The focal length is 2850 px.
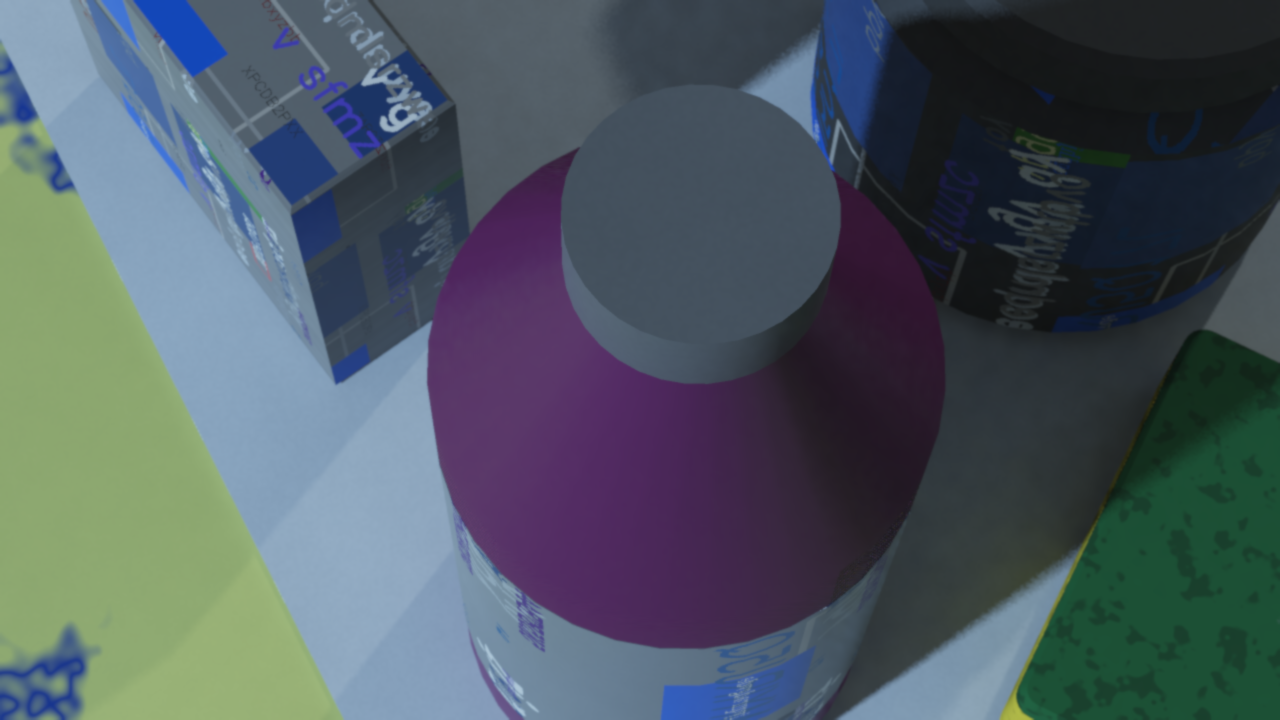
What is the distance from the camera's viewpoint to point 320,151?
401 millimetres

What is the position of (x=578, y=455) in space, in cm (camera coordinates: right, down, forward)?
(-0.7, 1.1, 32.9)

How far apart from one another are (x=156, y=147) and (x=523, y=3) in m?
0.068

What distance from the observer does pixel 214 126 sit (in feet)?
1.343

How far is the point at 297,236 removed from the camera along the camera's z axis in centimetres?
40.7

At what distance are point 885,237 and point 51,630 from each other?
17.3 cm

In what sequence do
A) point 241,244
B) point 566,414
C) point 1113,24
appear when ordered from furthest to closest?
1. point 241,244
2. point 1113,24
3. point 566,414

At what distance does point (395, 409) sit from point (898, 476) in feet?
0.473

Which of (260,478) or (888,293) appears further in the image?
(260,478)

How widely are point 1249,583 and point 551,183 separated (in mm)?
146

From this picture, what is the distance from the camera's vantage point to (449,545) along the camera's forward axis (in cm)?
46.1

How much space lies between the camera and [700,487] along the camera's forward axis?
328 millimetres

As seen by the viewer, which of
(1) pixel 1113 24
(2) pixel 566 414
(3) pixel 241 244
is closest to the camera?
(2) pixel 566 414

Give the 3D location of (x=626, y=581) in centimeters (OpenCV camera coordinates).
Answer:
(-0.2, 2.6, 33.8)

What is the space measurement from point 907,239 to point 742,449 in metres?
0.139

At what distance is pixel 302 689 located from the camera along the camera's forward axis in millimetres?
454

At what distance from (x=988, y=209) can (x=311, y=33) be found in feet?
0.343

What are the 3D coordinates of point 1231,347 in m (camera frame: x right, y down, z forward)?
(0.093, -0.002, 0.447)

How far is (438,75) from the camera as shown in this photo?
489 mm

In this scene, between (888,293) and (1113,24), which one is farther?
(1113,24)

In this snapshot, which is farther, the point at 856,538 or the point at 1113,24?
the point at 1113,24

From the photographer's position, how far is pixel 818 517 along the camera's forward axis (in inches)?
13.24

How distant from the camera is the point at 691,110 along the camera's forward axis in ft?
1.013
